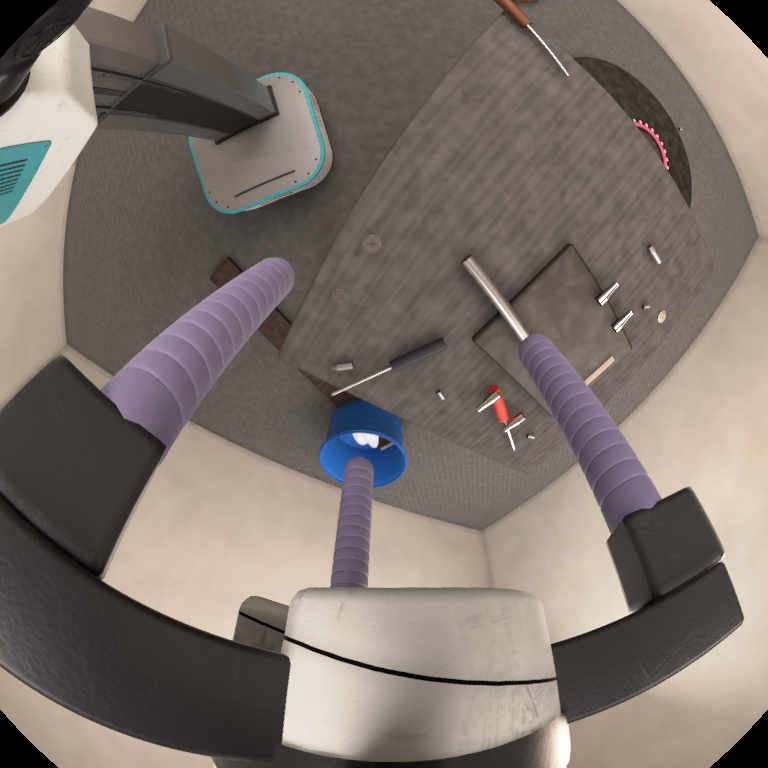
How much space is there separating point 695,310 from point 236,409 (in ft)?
10.649

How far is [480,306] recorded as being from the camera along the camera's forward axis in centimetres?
62.0

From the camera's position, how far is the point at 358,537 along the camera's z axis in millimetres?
129

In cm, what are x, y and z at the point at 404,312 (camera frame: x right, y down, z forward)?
(4.4, -15.3, 63.4)

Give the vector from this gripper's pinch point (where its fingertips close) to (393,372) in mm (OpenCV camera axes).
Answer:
(19, -21, 582)

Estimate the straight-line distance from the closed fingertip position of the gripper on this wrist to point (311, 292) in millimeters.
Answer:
529

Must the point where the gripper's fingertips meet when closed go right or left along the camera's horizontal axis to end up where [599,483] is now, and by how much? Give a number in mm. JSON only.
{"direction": "right", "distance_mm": 55}

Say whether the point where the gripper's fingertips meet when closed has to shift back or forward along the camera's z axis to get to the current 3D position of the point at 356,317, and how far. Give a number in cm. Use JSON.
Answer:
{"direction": "forward", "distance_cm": 50.2}

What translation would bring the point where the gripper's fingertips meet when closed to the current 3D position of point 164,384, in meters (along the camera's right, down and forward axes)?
(-0.041, 0.006, -0.098)

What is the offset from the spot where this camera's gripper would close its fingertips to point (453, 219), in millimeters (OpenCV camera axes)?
(130, -311, 375)

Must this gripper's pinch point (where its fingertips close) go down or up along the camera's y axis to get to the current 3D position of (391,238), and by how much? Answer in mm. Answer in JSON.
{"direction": "up", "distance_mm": 276}

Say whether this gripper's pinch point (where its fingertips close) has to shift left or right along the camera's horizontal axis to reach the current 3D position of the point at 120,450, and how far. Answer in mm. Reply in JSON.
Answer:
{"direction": "left", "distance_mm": 41}

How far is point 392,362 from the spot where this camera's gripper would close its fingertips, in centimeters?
54.3

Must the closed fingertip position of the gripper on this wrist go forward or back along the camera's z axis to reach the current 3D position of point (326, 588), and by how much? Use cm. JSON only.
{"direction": "back", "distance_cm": 10.4}

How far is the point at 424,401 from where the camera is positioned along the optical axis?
77.3 cm

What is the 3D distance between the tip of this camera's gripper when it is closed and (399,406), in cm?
64.7

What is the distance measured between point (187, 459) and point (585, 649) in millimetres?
2189

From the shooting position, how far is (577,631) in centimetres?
128.2

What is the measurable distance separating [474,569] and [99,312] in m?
3.595

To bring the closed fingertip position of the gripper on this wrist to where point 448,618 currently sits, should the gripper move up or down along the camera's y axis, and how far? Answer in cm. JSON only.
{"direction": "down", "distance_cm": 3.7}
